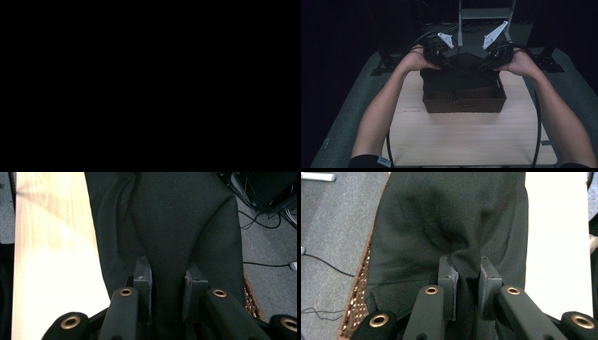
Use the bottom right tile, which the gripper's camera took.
Input: Tell me if pixel (547, 217) is farther away than pixel (330, 278).
Output: No.
Input: Range to pixel (322, 253)? A rough figure will do.
Output: Approx. 127 cm.
Input: Please tell me the depth of pixel (311, 291) as seen from the camera. A rough figure will do.
Output: Approx. 120 cm.
